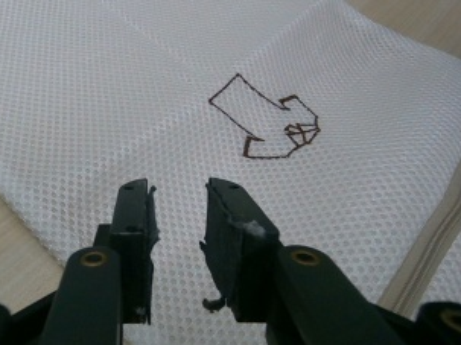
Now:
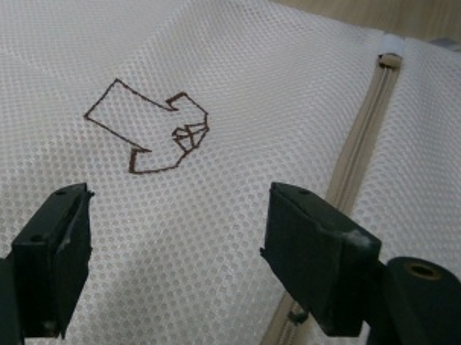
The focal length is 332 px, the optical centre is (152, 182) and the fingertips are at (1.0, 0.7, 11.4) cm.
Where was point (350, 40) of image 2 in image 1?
[460, 73]
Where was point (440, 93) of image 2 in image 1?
out of view
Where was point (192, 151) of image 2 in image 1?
[304, 145]
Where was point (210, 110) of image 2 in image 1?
[320, 114]
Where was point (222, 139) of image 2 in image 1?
[334, 139]
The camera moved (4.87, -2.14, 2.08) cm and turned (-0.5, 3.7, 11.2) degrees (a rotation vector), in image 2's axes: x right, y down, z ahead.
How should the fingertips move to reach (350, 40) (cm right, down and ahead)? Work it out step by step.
Match in image 1: (460, 73)
Lens distortion: small
Corrected for the turn = (460, 73) rotated by (0.5, -3.7, -11.2) degrees = (398, 23)
Shift in x = 398 − 350 = 48 px
Pixels from centre = 398 − 152 = 246 px
Depth = (focal length × move right − pixels from centre × move ahead) ÷ shift = (332 × 4.87 − 246 × 2.08) ÷ 48 = (1616.84 − 511.68) ÷ 48 = 1105.16 ÷ 48 = 23.0 cm
Right of the camera ≈ 13.9 cm
Down from the camera ≈ -10.1 cm
From the fingertips = (right, down, depth) − fingertips = (13.9, -10.1, 23.0) − (1.0, 0.7, 11.4) = (12.9, -10.8, 11.6) cm
Between the fingers? no
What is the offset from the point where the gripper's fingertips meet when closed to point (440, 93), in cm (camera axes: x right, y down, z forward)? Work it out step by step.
Match in image 1: out of view, so can't triangulate
Depth ≈ 19.1 cm
Right of the camera ≈ 16.8 cm
Down from the camera ≈ -5.2 cm
From the fingertips = (right, down, depth) − fingertips = (16.8, -5.2, 19.1) − (1.0, 0.7, 11.4) = (15.8, -5.9, 7.7) cm
Between the fingers? no
